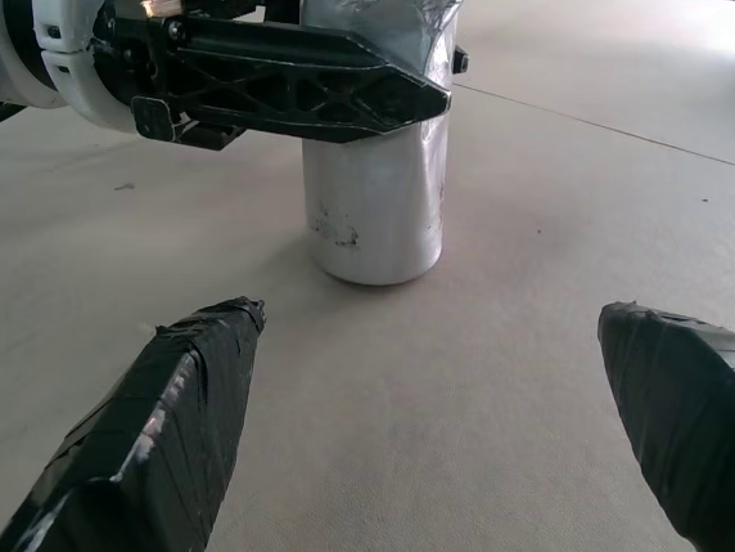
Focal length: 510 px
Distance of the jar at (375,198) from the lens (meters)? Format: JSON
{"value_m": 0.167}
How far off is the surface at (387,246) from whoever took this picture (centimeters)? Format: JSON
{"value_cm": 17.9}
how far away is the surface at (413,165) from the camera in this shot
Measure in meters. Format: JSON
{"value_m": 0.161}
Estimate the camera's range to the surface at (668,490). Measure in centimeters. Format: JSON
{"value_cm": 7.4}
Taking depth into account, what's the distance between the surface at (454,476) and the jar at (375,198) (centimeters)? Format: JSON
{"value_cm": 8.8}
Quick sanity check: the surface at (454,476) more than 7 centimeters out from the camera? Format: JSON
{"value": true}
